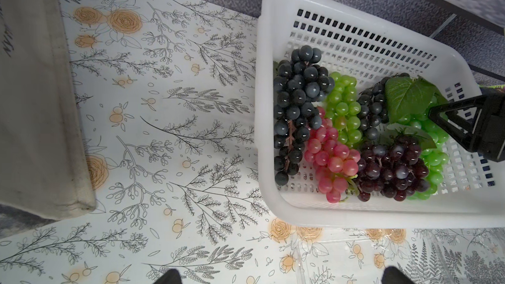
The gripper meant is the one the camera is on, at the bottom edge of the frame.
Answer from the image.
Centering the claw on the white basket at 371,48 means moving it 5.6 in to the right and 3.4 in up.
